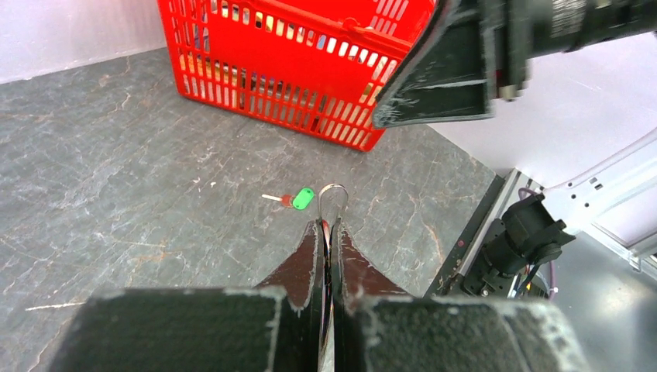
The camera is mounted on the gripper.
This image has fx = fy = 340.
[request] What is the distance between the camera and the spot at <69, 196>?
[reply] 44.0 centimeters
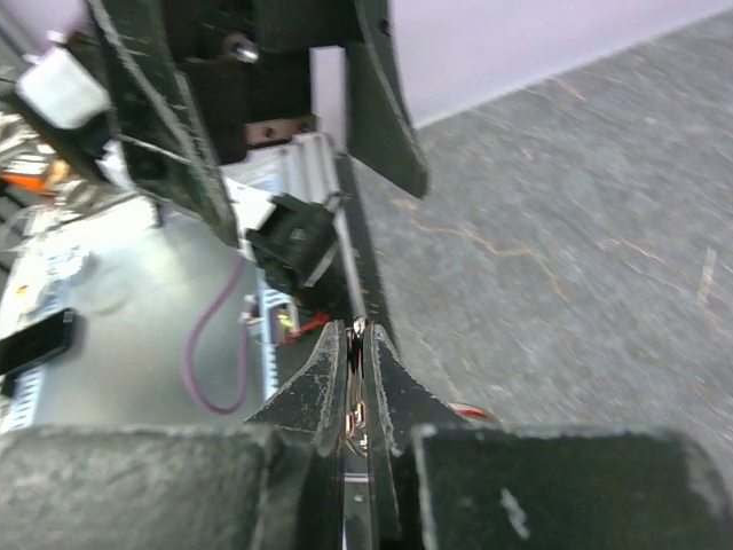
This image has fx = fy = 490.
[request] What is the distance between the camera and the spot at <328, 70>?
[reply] 70.6 centimeters
